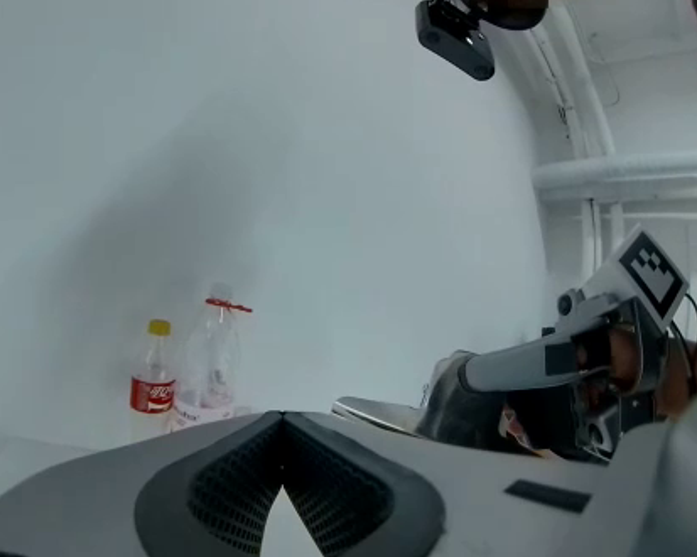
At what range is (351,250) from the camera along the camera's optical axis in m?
0.53

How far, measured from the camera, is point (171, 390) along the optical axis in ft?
0.89

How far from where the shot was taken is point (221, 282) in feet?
1.18

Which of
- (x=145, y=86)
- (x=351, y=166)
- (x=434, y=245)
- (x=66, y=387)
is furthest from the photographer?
(x=434, y=245)

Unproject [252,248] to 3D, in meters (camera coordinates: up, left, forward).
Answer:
(0.049, 0.153, 0.390)

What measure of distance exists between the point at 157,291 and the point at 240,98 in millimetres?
353

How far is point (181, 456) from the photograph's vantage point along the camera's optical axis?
0.170ft

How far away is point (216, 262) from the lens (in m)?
0.35

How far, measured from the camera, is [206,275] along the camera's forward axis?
1.123 ft

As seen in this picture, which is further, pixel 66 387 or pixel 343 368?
pixel 343 368

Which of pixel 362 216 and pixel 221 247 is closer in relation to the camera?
pixel 221 247

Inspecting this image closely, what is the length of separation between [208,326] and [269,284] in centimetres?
13.4

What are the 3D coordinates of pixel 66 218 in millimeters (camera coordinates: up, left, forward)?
(88, 364, 204)

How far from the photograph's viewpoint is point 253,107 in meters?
0.38

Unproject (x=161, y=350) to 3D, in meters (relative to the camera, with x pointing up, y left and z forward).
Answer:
(-0.099, 0.248, 0.275)

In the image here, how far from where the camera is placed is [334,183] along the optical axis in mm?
493

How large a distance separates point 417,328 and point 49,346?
2.527ft

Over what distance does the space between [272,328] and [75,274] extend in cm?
32.1

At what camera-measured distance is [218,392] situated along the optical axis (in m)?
0.30

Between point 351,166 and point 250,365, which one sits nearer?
point 250,365

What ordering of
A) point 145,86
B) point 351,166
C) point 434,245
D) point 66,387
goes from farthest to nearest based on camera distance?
point 434,245
point 351,166
point 145,86
point 66,387

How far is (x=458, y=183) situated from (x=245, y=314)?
0.77m

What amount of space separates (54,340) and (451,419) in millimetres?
473
